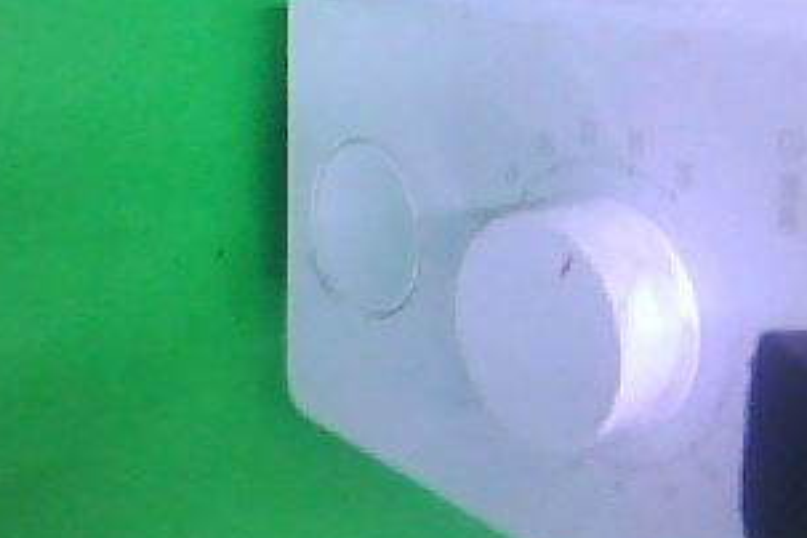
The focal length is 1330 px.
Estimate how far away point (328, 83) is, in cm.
26.5
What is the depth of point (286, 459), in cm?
32.5
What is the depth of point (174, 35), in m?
0.284
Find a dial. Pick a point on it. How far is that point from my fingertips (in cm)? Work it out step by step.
Where the fingertips would meet: at (234, 442), depth ≈ 12.0 cm
Dial: at (576, 326), depth ≈ 19.6 cm
Forward = object depth - fingertip depth = 19.6 - 12.0 = 7.6 cm
Right of the fingertips ≈ 5.0 cm
Down from the fingertips ≈ 0.3 cm
Distance = √(forward² + right² + down²) = √(7.6² + 5.0² + 0.3²) = 9.1 cm
